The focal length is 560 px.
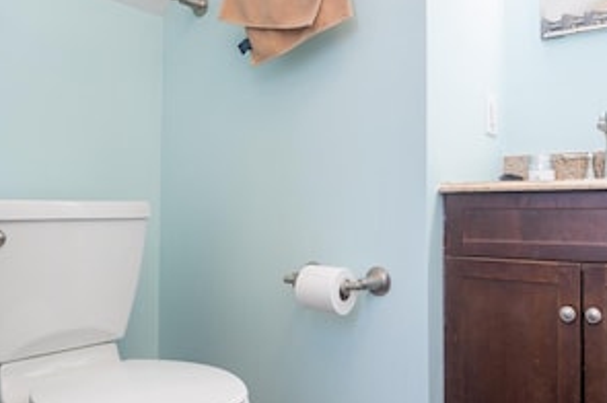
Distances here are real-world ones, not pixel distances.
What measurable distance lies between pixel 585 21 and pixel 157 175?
57.2 inches

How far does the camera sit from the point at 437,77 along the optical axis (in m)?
1.35

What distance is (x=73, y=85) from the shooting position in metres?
1.73

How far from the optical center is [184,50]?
190 cm

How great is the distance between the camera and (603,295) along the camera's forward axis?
3.72 ft

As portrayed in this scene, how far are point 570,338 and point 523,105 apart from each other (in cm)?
80

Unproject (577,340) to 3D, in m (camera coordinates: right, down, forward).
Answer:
(0.59, 0.30, 1.16)

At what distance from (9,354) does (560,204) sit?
1266 millimetres

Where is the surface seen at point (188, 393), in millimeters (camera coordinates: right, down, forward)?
(-213, 367, 1110)

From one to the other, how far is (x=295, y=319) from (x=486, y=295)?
54 centimetres

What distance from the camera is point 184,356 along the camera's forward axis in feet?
6.09

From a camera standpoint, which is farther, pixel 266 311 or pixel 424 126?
pixel 266 311

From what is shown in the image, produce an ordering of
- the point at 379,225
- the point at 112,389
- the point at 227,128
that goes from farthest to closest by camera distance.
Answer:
the point at 227,128, the point at 379,225, the point at 112,389

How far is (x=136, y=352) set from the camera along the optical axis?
1890 millimetres

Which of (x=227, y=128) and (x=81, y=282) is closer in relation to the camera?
(x=81, y=282)

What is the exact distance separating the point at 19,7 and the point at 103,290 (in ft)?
2.71

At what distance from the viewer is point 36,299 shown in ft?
4.41

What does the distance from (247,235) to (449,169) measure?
63cm

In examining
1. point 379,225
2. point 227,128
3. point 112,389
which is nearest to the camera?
point 112,389

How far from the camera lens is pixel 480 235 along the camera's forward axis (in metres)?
1.31

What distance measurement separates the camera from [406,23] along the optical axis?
1.35 metres

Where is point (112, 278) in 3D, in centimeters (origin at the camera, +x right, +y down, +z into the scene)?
(-47, 19, 147)

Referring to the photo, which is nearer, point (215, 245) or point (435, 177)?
point (435, 177)
